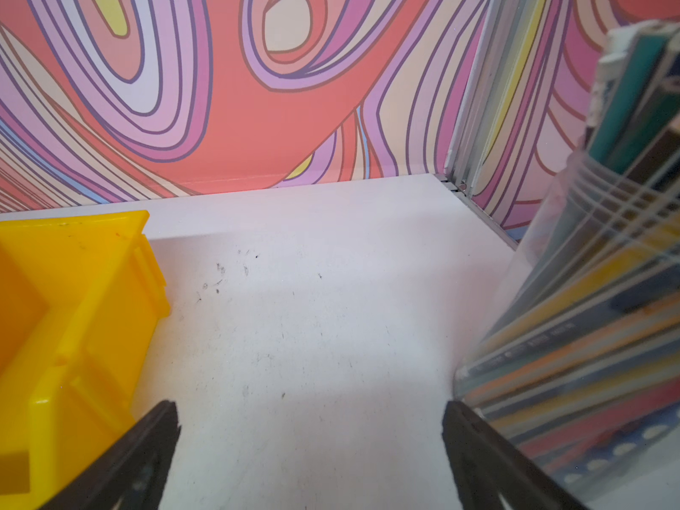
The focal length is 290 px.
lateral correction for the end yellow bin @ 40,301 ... Left.
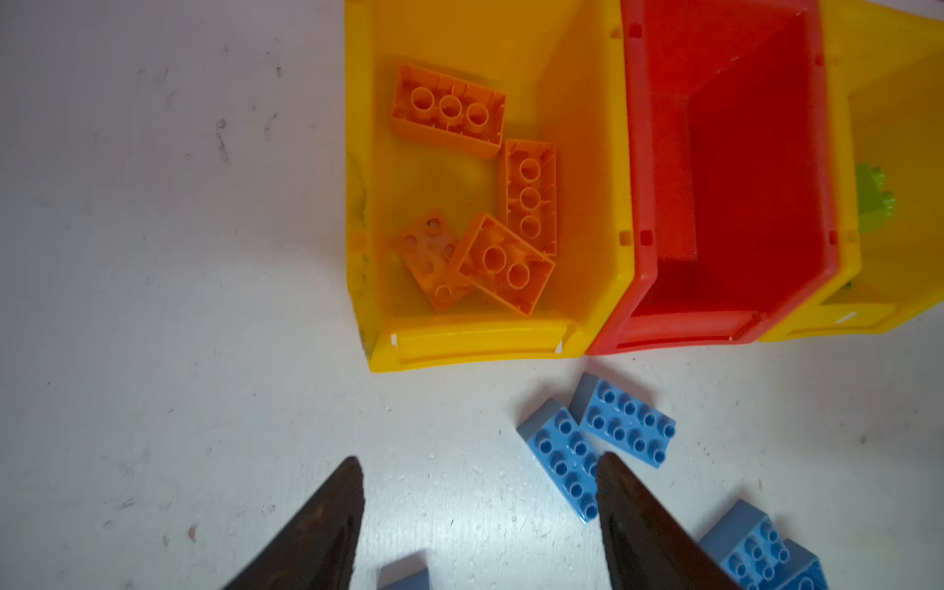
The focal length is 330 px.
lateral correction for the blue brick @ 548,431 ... Right.
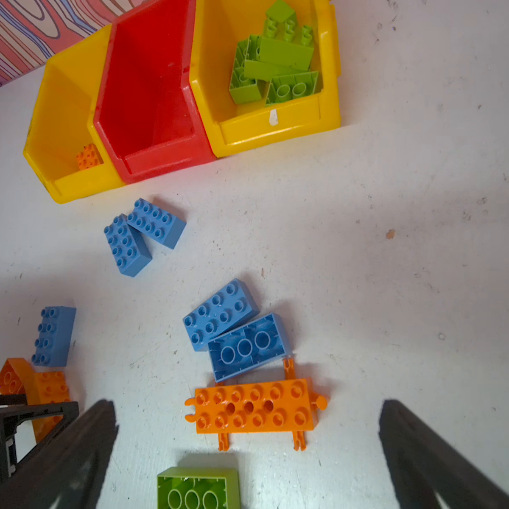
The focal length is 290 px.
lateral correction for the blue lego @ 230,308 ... Left.
